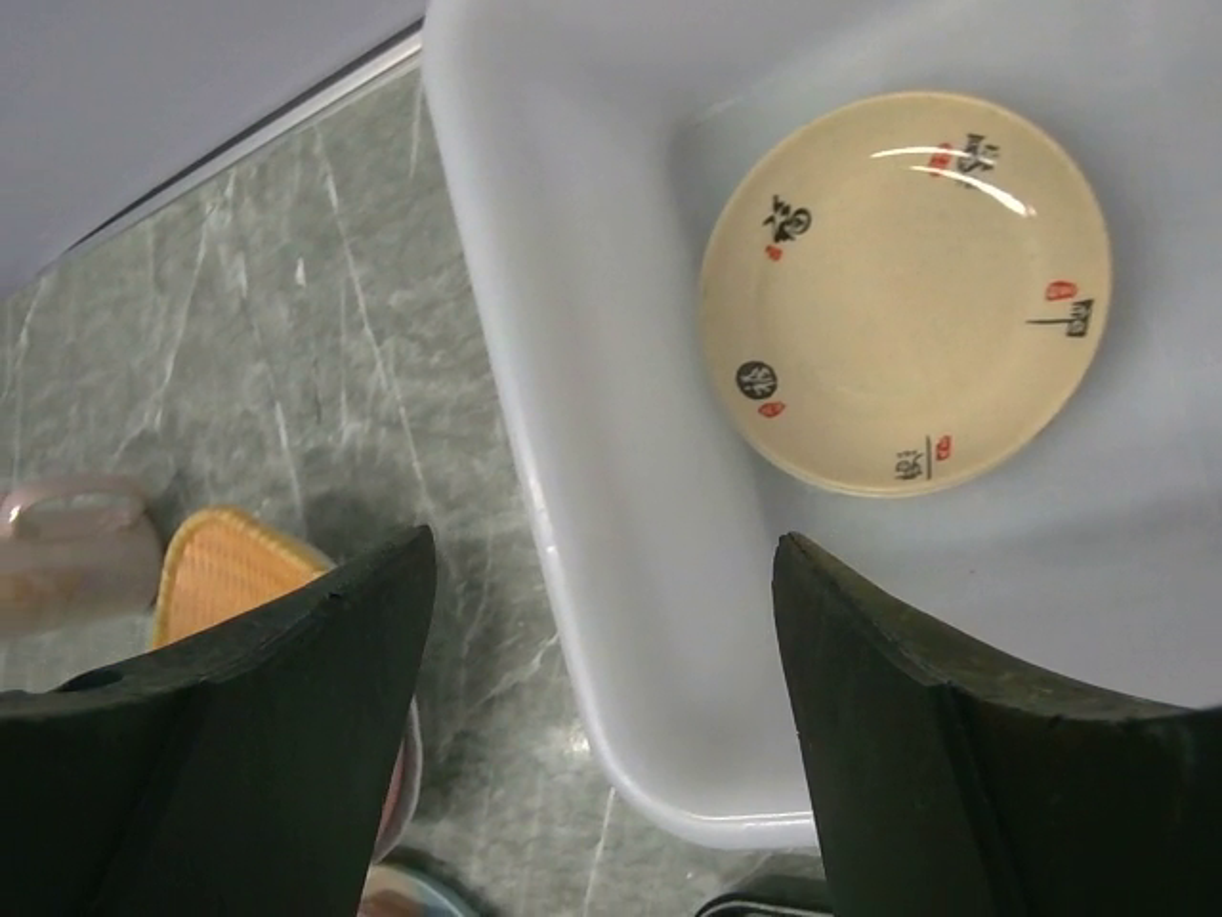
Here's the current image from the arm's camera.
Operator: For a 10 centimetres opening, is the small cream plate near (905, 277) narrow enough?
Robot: No
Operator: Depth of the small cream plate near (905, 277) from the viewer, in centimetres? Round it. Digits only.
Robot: 30
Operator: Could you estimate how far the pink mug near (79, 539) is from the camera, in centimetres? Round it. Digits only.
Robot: 52
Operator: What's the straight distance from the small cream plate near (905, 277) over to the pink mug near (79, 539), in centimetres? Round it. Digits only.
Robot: 55
